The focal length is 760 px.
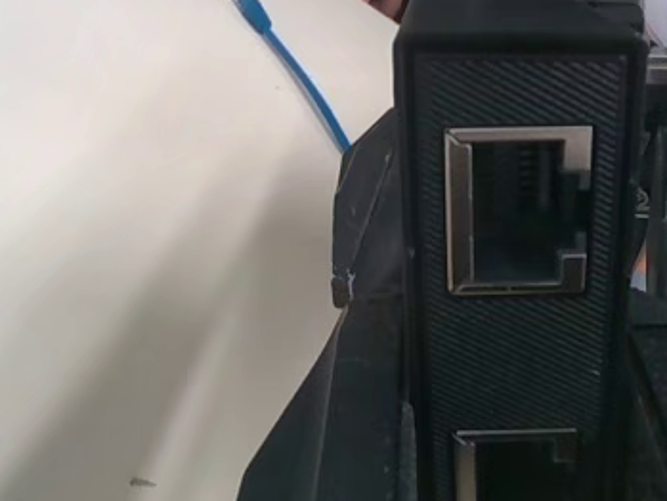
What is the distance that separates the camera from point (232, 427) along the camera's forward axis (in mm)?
236

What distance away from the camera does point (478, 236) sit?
0.230 ft

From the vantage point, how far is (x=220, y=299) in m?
0.276

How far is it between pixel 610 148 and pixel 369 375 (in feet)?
0.101

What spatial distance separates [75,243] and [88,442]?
0.076 meters

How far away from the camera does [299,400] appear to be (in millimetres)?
71

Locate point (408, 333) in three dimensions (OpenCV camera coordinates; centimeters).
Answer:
(0.7, 0.8, 7.4)

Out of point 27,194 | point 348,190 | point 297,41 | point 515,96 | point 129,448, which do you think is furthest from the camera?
point 297,41

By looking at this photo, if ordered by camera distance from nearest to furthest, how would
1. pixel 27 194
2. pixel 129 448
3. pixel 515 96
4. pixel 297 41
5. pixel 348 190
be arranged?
pixel 515 96 < pixel 348 190 < pixel 129 448 < pixel 27 194 < pixel 297 41

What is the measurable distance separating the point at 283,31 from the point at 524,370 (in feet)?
1.517

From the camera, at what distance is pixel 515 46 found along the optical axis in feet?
0.217

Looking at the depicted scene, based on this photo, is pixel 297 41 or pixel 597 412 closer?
pixel 597 412

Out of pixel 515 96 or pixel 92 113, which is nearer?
pixel 515 96

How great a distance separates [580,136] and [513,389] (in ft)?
0.083

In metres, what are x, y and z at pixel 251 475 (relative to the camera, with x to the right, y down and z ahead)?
(-0.007, 0.019, 0.066)

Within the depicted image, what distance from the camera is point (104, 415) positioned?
0.712 ft

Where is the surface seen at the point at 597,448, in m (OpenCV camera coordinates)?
(0.026, 0.020, 0.073)

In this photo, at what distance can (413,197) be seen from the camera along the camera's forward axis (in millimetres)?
70

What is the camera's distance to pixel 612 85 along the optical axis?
0.216ft

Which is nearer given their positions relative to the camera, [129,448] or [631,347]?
[631,347]

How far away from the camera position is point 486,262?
7.0cm

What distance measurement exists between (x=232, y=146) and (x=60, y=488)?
19.5 cm
